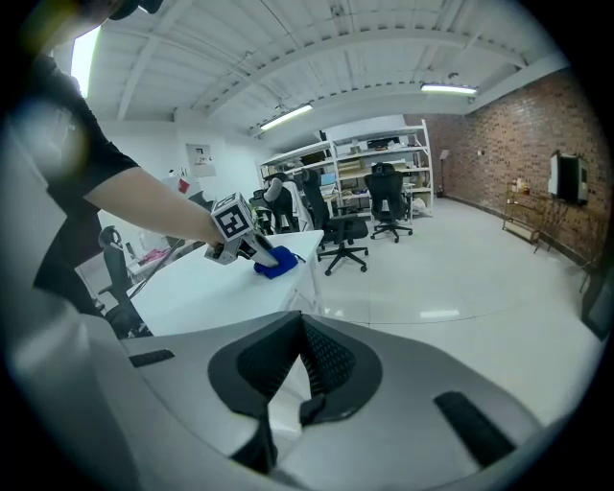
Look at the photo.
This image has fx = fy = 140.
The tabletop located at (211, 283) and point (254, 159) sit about 12.8 feet from each other.
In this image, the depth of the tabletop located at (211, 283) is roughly 1.2 feet.
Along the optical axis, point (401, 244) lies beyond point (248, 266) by 4.5 feet.
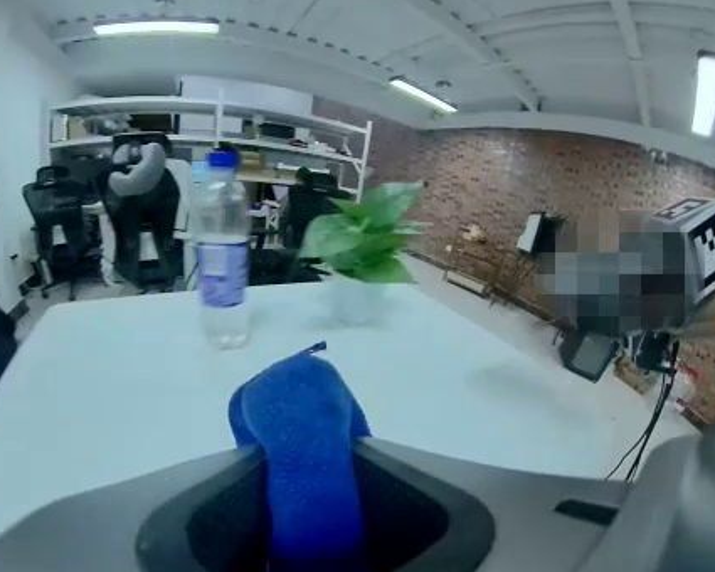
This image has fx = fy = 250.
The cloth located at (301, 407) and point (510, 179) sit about 14.7 feet from each other.
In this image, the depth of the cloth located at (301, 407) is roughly 0.3 feet.
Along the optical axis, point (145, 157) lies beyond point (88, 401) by 2.2 feet.
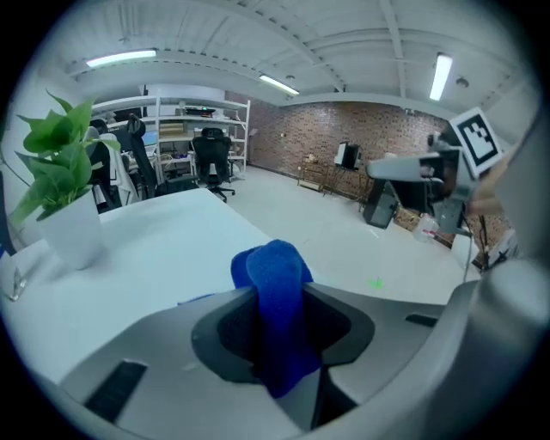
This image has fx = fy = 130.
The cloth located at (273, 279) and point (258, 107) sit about 20.7 feet from each other.
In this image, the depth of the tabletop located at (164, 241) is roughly 0.5 feet.
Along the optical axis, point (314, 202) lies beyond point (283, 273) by 8.0 feet.
